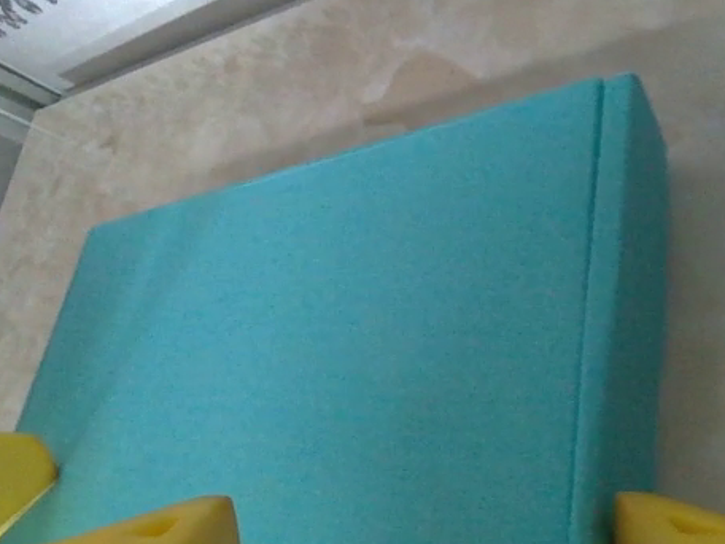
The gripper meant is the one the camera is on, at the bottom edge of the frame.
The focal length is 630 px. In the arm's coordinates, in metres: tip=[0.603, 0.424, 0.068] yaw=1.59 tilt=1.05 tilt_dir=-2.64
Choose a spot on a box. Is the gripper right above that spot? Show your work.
Box: at (352, 380)
Going straight down, the gripper lands at: (459, 530)
Gap right in the picture ~ -0.025 m
Gap up in the picture ~ 0.029 m
Picture right, in the arm's axes = (cos(yaw), sin(yaw)) = (cos(1.59), sin(1.59)) = (-0.019, 1.000)
Picture up, in the arm's axes = (-sin(yaw), cos(yaw)) = (-1.000, -0.019)
Move = gap right * picture right + gap up * picture up = -0.025 * (-0.019, 1.000) + 0.029 * (-1.000, -0.019) = (-0.029, -0.026) m
Target = tip + move = (0.603, 0.424) + (-0.029, -0.026) = (0.574, 0.398) m
Distance to move = sqrt((-0.029)**2 + (-0.026)**2) = 0.039 m
Lined up (within 0.02 m)? 0.039 >= 0.02, so no
